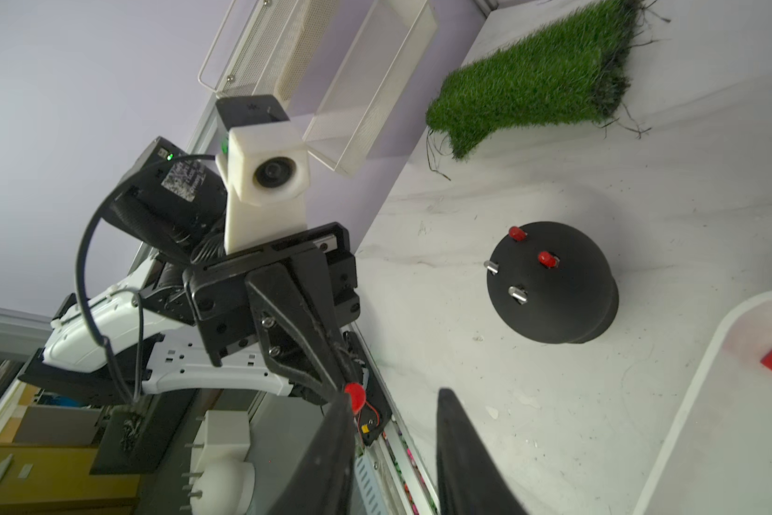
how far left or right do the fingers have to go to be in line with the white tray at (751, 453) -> 0.269 meters right
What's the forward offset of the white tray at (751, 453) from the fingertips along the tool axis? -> ~0.080 meters
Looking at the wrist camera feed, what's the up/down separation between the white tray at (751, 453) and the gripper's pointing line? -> 0.158 meters down
